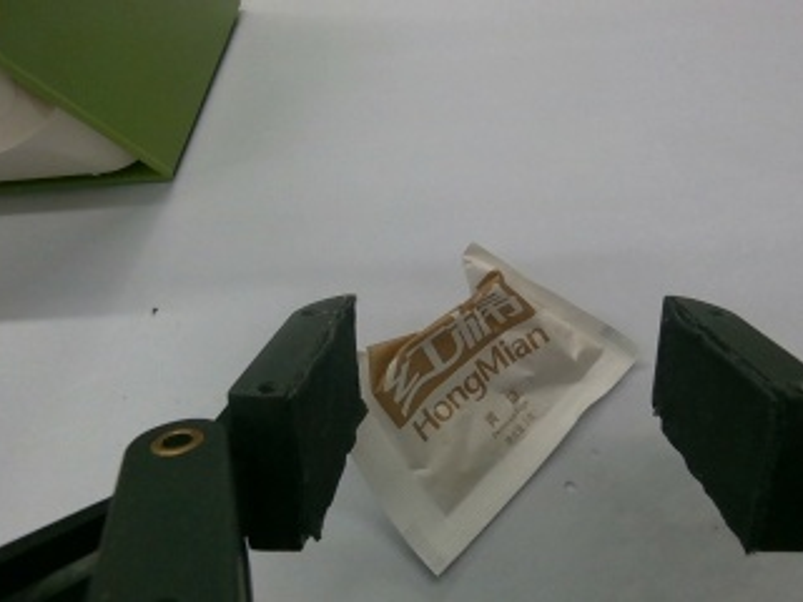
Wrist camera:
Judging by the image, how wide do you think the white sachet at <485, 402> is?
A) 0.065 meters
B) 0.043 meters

B)

